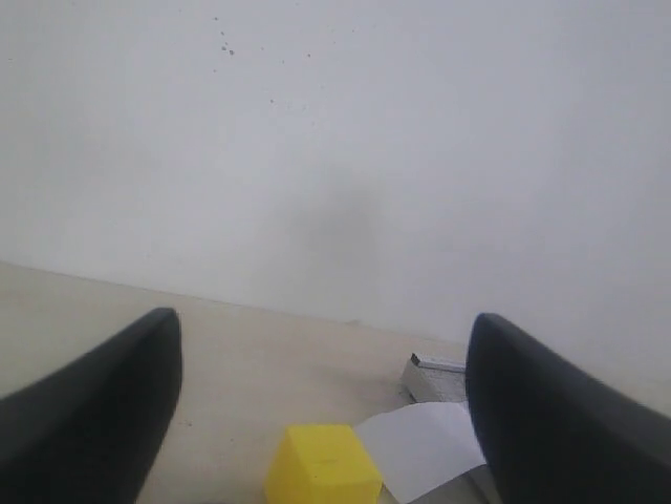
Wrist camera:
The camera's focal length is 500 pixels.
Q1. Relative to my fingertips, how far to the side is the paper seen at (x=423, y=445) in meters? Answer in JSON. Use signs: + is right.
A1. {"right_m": 0.10}

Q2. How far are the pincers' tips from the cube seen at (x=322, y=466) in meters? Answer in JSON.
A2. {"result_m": 0.29}

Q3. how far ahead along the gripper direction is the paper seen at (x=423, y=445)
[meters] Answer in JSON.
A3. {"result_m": 0.29}

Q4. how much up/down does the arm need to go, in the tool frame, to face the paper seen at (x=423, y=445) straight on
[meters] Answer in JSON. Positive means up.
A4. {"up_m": -0.30}

